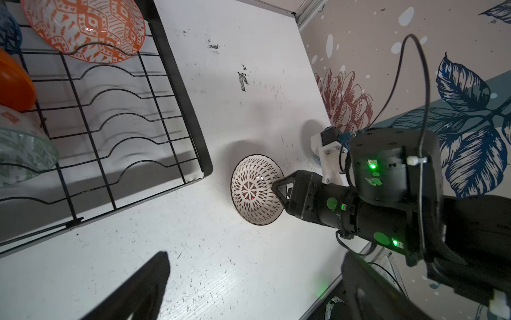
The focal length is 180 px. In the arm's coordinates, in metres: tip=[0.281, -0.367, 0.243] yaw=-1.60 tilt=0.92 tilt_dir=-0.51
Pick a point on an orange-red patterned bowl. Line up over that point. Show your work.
Orange-red patterned bowl: at (71, 23)
Spot straight below the gripper: (175, 234)
Error right in the image ≈ -0.171 m
Error up in the image ≈ 0.259 m
Image right, in the arm's axes = (cos(yaw), sin(yaw)) = (cos(-1.60), sin(-1.60)) = (-0.029, -1.000)
Image up, in the arm's axes = (-sin(yaw), cos(yaw)) = (1.000, -0.029)
Move = error right · image right + error up · image up = -0.171 · (-0.029, -1.000) + 0.259 · (1.000, -0.029) = (0.264, 0.163) m
Goal = tip + move = (0.281, -0.367) + (0.264, 0.163) = (0.545, -0.204) m
Length of the move = √(0.264² + 0.163²) = 0.310 m
Lined up already (within 0.02 m)? 0.310 ≥ 0.02, so no
